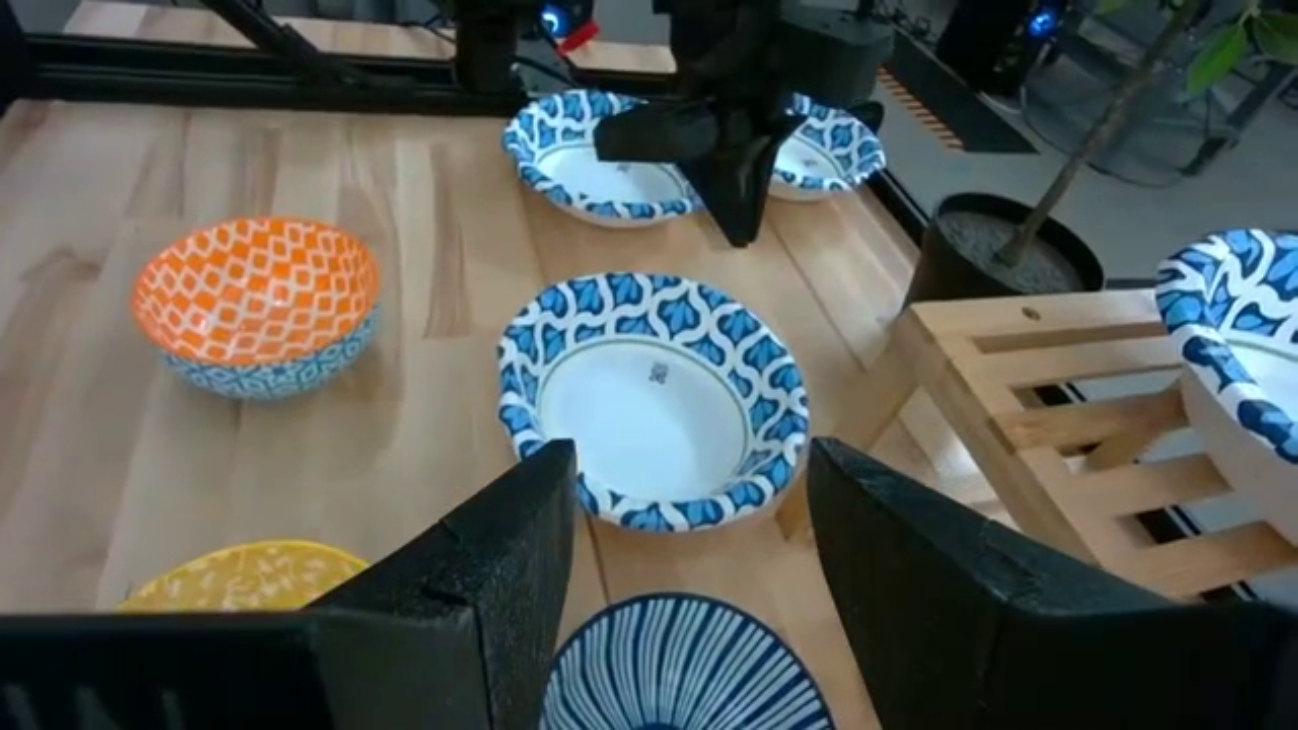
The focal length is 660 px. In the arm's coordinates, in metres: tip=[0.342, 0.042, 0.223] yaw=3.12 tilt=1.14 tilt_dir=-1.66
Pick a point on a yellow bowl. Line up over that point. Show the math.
Yellow bowl: pixel (258, 576)
Going straight down, the gripper lands: below the picture
Offset right in the picture ≈ -0.145 m
Offset up in the picture ≈ 0.062 m
Picture right, in the arm's axes = (cos(yaw), sin(yaw)) = (cos(3.12), sin(3.12)) = (-1.000, 0.022)
Picture up, in the arm's axes = (-sin(yaw), cos(yaw)) = (-0.022, -1.000)
Move = offset right * picture right + offset up * picture up = -0.145 * (-1.000, 0.022) + 0.062 * (-0.022, -1.000) = (0.144, -0.065) m
Target = tip + move = (0.342, 0.042) + (0.144, -0.065) = (0.486, -0.023) m
Distance to move = sqrt(0.144^2 + (-0.065)^2) = 0.158 m
Lined up before the move (within 0.02 m)? 0.158 >= 0.02, so no
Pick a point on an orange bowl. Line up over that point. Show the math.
Orange bowl: pixel (258, 290)
Going straight down, the gripper lands: below the picture
Offset right in the picture ≈ -0.225 m
Offset up in the picture ≈ 0.252 m
Picture right, in the arm's axes = (cos(yaw), sin(yaw)) = (cos(3.12), sin(3.12)) = (-1.000, 0.022)
Picture up, in the arm's axes = (-sin(yaw), cos(yaw)) = (-0.022, -1.000)
Move = offset right * picture right + offset up * picture up = -0.225 * (-1.000, 0.022) + 0.252 * (-0.022, -1.000) = (0.219, -0.257) m
Target = tip + move = (0.342, 0.042) + (0.219, -0.257) = (0.561, -0.215) m
Distance to move = sqrt(0.219^2 + (-0.257)^2) = 0.338 m
Lined up before the move (within 0.02 m)? 0.338 >= 0.02, so no
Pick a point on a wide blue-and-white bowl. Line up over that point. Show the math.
Wide blue-and-white bowl: pixel (1228, 280)
Going straight down, the gripper lands: below the picture
Offset right in the picture ≈ 0.221 m
Offset up in the picture ≈ 0.137 m
Picture right, in the arm's axes = (cos(yaw), sin(yaw)) = (cos(3.12), sin(3.12)) = (-1.000, 0.022)
Picture up, in the arm's axes = (-sin(yaw), cos(yaw)) = (-0.022, -1.000)
Move = offset right * picture right + offset up * picture up = 0.221 * (-1.000, 0.022) + 0.137 * (-0.022, -1.000) = (-0.224, -0.132) m
Target = tip + move = (0.342, 0.042) + (-0.224, -0.132) = (0.118, -0.090) m
Distance to move = sqrt((-0.224)^2 + (-0.132)^2) = 0.260 m
Lined up before the move (within 0.02 m)? 0.260 >= 0.02, so no
